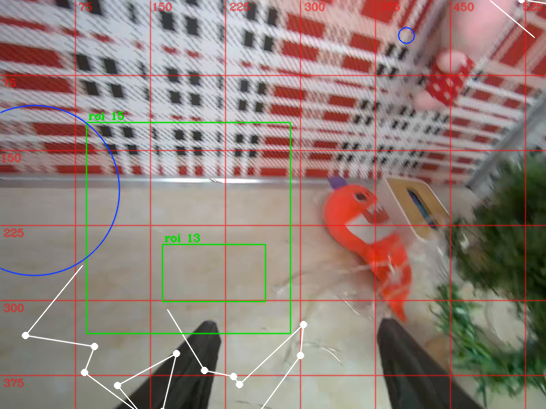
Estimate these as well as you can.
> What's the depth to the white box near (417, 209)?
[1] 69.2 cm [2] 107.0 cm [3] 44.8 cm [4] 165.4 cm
[3] 44.8 cm
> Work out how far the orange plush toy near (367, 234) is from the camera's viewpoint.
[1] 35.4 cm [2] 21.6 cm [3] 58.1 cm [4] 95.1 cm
[1] 35.4 cm
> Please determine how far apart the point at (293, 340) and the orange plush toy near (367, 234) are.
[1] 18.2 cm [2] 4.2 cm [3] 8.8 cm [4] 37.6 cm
[1] 18.2 cm
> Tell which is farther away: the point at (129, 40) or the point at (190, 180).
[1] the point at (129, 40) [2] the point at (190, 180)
[2] the point at (190, 180)
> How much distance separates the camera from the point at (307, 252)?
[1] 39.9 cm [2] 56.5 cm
[1] 39.9 cm
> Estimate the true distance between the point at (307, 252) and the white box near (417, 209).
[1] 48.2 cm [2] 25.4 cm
[2] 25.4 cm
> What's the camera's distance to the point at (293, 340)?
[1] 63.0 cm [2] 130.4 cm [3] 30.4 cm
[3] 30.4 cm
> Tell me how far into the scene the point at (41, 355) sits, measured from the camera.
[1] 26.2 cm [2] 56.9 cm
[1] 26.2 cm
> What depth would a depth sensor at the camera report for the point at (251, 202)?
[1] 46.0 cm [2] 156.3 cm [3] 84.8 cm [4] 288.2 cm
[1] 46.0 cm
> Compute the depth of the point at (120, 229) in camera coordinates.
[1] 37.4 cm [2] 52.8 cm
[1] 37.4 cm
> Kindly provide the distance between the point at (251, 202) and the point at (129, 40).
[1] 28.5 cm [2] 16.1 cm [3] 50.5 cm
[1] 28.5 cm
